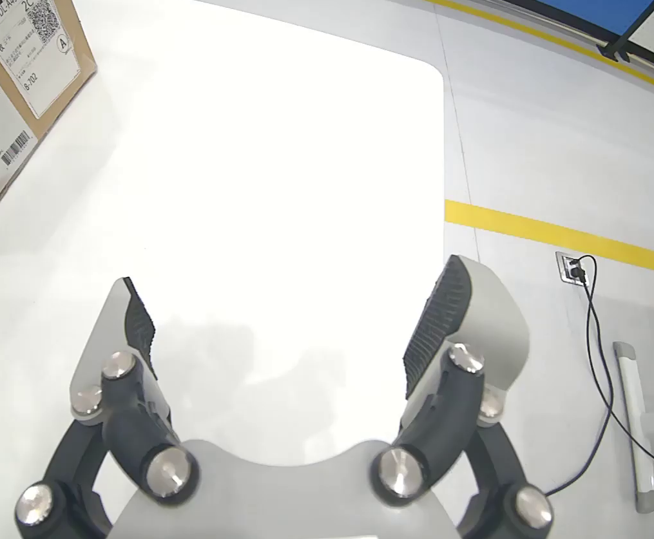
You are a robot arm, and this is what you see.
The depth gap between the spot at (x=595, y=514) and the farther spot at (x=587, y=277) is thirty-six centimetres.
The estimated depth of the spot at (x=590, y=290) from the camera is one hundred fourteen centimetres.
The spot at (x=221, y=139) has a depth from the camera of twenty-eight centimetres.
